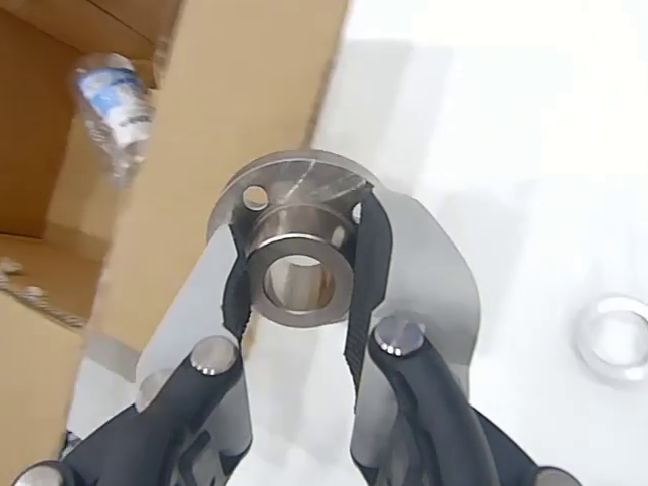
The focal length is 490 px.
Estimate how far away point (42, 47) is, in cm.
48.8
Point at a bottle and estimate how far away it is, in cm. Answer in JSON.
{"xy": [115, 105], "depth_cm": 45.7}
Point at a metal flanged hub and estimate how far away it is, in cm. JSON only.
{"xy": [288, 207], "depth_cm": 12.6}
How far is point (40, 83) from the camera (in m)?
0.49
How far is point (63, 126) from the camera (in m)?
0.53
